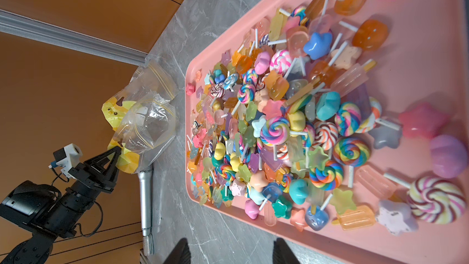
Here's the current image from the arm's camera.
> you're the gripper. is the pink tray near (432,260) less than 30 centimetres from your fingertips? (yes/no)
Yes.
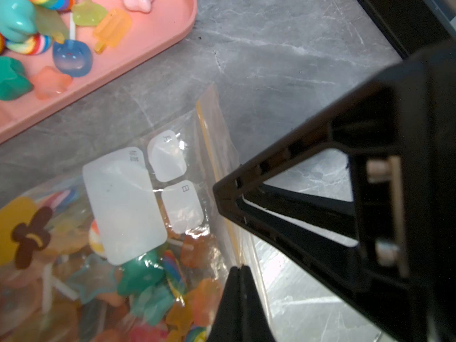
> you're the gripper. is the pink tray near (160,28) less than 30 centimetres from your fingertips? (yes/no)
Yes.
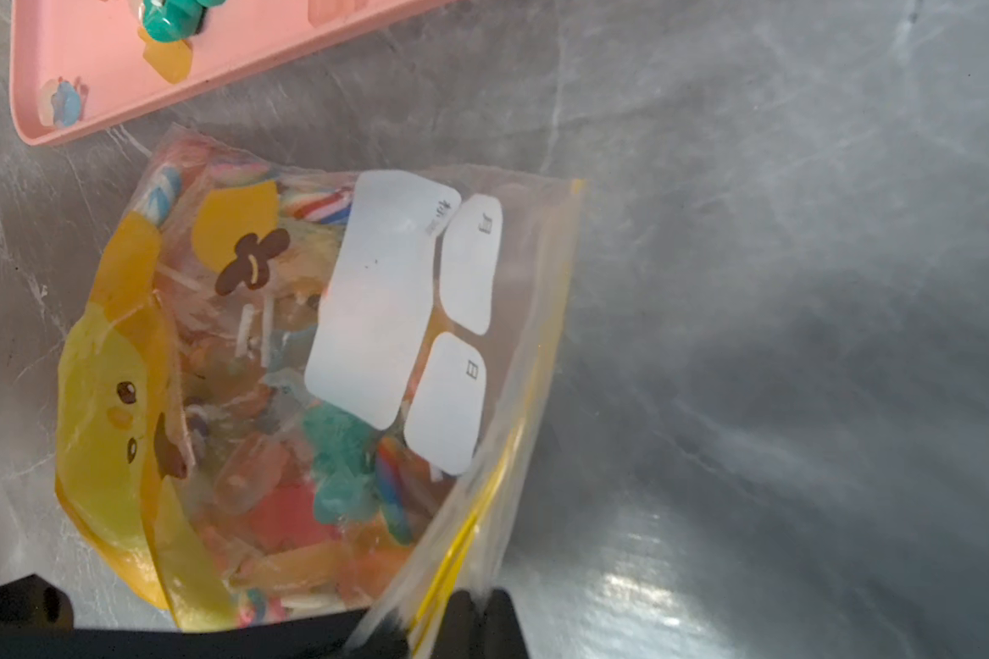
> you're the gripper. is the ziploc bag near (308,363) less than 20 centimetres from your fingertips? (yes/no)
Yes.
